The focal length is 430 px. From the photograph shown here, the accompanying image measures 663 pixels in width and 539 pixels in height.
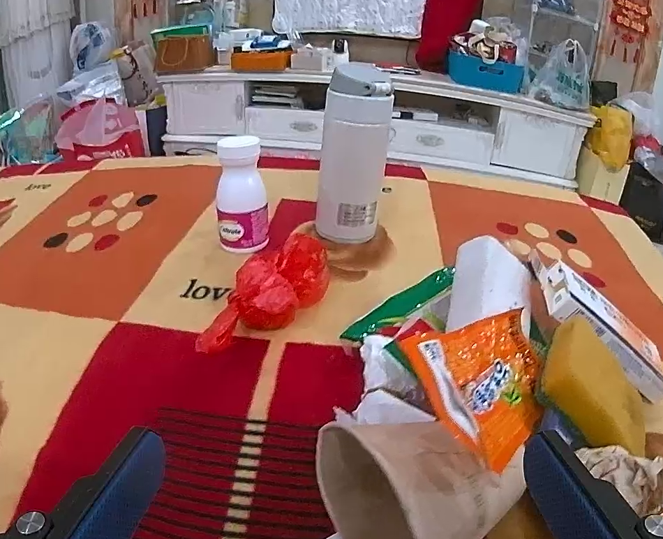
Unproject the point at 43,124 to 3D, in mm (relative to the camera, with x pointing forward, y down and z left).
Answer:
(1766, -787, 1474)

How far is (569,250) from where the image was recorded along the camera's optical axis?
1.463 ft

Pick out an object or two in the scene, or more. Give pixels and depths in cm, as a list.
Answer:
- blanket [2, 294]: 33.5 cm
- tipped paper cup [407, 503]: 13.4 cm

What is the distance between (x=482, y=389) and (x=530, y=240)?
33.7 cm

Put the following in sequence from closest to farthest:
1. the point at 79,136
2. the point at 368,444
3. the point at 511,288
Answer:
the point at 368,444, the point at 511,288, the point at 79,136

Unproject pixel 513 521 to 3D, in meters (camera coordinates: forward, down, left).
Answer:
(0.191, 0.136, -0.100)

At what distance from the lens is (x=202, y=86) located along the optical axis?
1.70 m

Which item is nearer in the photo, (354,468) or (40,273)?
(354,468)

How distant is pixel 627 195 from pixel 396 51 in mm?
1257

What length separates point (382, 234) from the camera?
447 mm

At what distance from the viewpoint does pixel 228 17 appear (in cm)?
180.9

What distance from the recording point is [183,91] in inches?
67.40

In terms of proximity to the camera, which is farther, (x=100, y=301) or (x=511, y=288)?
(x=100, y=301)

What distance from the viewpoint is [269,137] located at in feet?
5.89

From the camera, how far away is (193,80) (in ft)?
5.50

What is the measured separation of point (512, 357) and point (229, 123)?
1.78 metres

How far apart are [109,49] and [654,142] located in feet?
9.03

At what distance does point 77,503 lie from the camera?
67 mm
